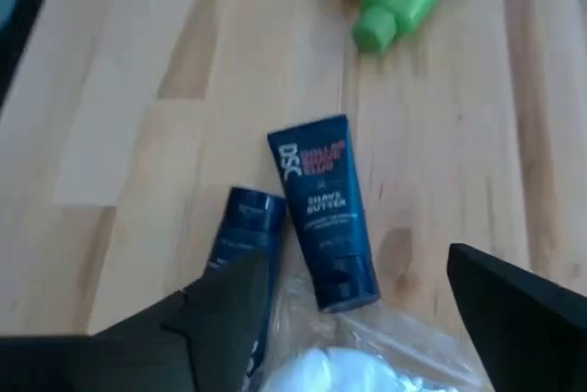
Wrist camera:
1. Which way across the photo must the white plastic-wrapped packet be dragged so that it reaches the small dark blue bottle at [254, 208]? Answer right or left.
Left.
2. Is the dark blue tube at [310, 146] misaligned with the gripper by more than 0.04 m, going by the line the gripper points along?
No.
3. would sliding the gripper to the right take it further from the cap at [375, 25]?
No.
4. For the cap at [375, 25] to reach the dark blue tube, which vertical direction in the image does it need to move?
Down.
